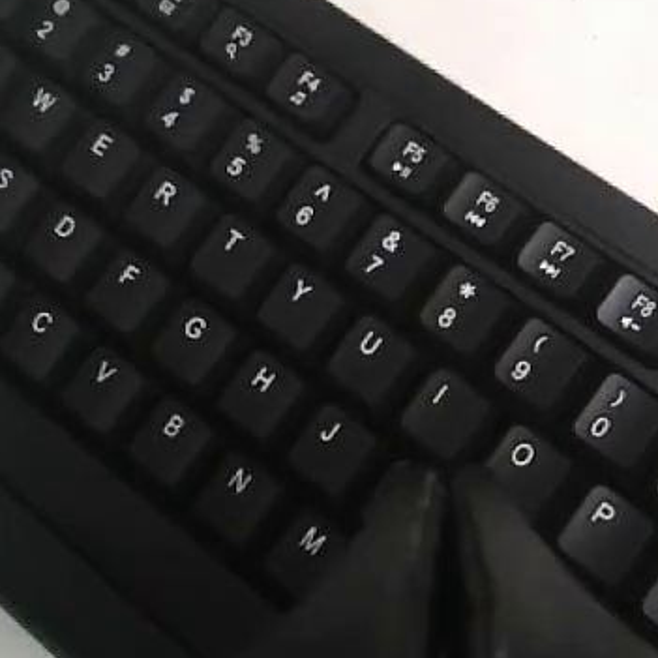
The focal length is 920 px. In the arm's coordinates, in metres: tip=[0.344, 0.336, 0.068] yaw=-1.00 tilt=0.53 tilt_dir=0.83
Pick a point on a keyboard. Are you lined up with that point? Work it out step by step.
Keyboard: at (119, 250)
Spot straight below the gripper: (481, 546)
Offset right in the picture: about -0.080 m
Offset up in the picture: about 0.061 m
Picture right, in the arm's axes = (cos(yaw), sin(yaw)) = (cos(-1.00), sin(-1.00)) = (0.540, -0.841)
Picture up, in the arm's axes = (-sin(yaw), cos(yaw)) = (0.841, 0.540)
Move = offset right * picture right + offset up * picture up = -0.080 * (0.540, -0.841) + 0.061 * (0.841, 0.540) = (0.008, 0.100) m
Target = tip + move = (0.344, 0.336) + (0.008, 0.100) = (0.352, 0.436) m
Distance to move = sqrt(0.008^2 + 0.100^2) = 0.100 m
Lined up (within 0.02 m)? 0.100 >= 0.02, so no
